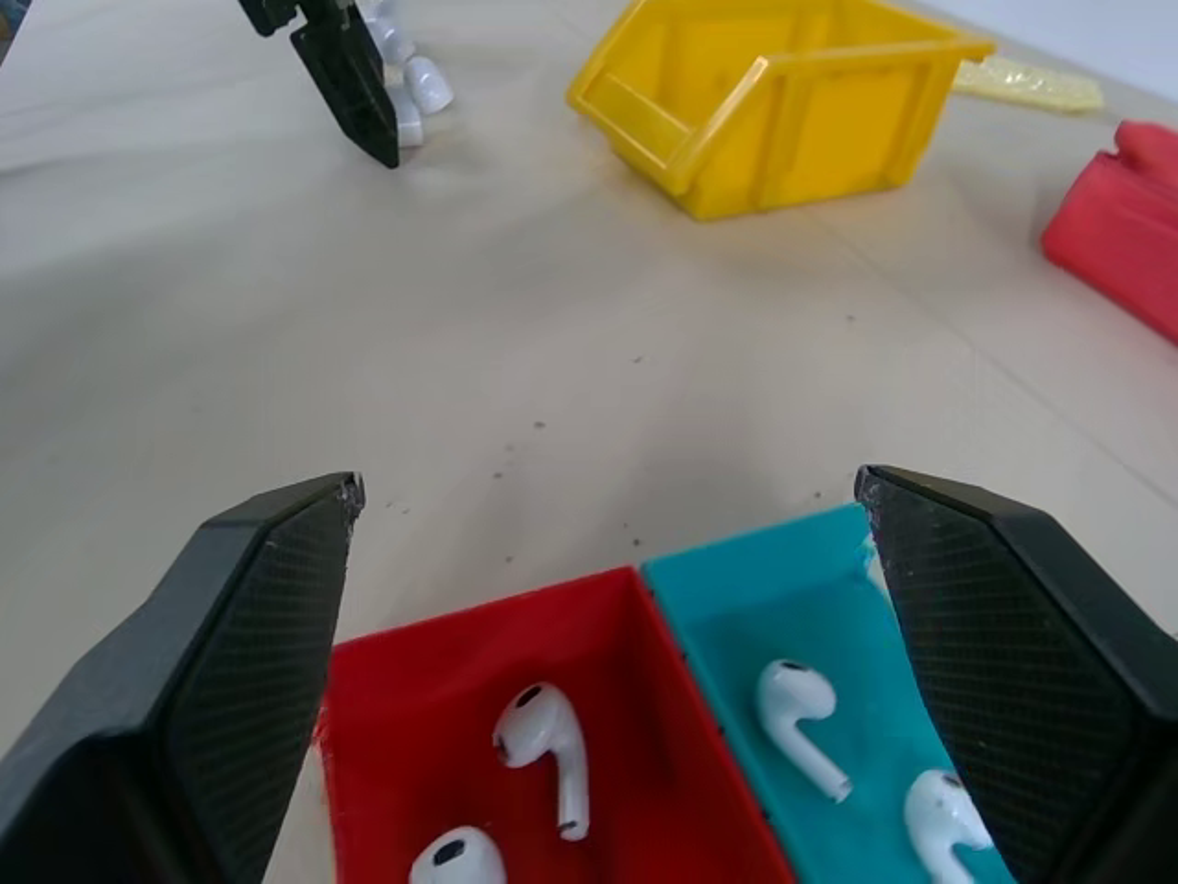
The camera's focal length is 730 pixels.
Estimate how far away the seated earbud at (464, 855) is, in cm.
13.9
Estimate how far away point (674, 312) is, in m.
0.303
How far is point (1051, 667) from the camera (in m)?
0.064
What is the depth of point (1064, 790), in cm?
6.3
